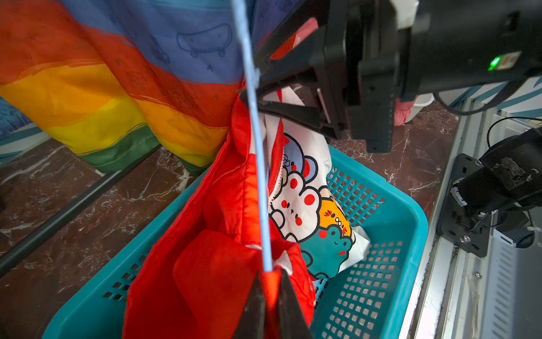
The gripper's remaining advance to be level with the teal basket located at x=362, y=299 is 7.5 cm.
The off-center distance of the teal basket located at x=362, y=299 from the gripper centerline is 11.1 cm to the right.
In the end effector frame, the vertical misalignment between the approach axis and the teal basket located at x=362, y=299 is 14.7 cm down.
